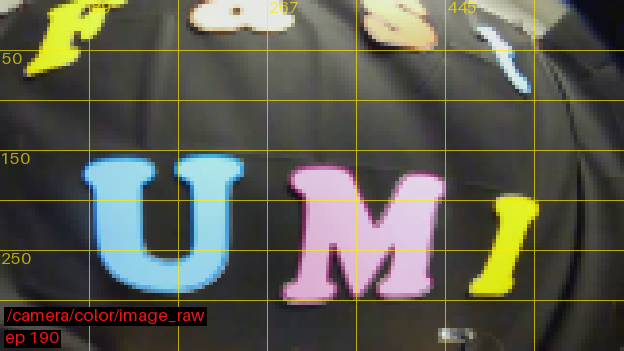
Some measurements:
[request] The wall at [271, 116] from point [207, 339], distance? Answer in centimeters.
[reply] 54.4 cm.
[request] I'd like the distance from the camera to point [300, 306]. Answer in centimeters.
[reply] 53.7 cm.
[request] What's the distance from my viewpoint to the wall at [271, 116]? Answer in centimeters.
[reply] 53.5 cm.
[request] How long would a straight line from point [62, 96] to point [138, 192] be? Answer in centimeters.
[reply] 32.4 cm.
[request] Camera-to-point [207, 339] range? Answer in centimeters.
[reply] 51.7 cm.
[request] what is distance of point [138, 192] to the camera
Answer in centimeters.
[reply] 46.2 cm.
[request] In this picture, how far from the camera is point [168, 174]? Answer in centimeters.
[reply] 47.8 cm.
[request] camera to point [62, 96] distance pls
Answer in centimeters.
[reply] 45.3 cm.
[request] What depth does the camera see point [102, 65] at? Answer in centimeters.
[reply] 47.9 cm.
